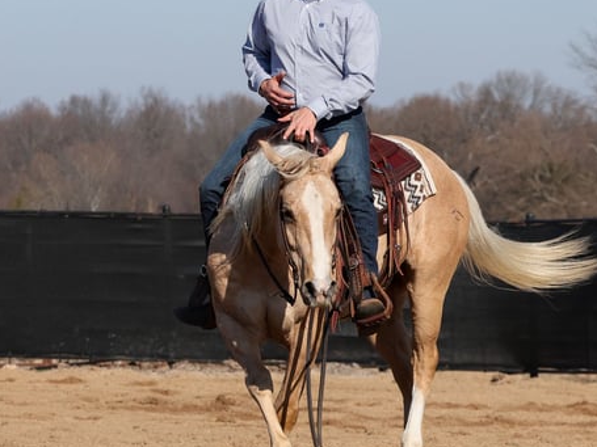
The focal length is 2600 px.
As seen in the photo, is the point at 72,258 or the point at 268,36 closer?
the point at 268,36

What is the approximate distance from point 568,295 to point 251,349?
14.5 meters

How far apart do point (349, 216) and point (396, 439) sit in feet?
19.5

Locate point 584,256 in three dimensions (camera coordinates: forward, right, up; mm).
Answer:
(26805, 2946, -338)

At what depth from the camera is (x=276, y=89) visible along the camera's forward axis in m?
12.9

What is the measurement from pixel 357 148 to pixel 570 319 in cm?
1425

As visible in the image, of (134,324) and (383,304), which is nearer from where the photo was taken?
(383,304)

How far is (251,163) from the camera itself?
12.3 meters

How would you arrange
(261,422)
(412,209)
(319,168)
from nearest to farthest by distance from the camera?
(319,168) < (412,209) < (261,422)

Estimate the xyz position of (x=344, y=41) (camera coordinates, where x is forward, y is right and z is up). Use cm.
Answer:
(1320, 23, 93)

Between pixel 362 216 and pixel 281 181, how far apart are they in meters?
1.20

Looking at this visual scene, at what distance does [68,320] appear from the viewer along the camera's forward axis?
28.6 m

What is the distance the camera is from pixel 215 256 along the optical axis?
12.7 m

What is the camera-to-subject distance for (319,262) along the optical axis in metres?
10.8

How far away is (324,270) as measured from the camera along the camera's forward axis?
10848mm

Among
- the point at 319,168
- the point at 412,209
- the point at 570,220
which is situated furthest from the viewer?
the point at 570,220

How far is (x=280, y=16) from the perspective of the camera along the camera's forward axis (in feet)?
43.3

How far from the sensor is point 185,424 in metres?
20.4

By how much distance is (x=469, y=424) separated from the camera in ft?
66.9

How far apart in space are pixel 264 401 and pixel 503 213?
189 feet

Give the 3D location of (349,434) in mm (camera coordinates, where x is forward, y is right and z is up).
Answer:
(19088, 375, -1546)

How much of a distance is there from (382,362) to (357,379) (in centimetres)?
33

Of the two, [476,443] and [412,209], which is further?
[476,443]
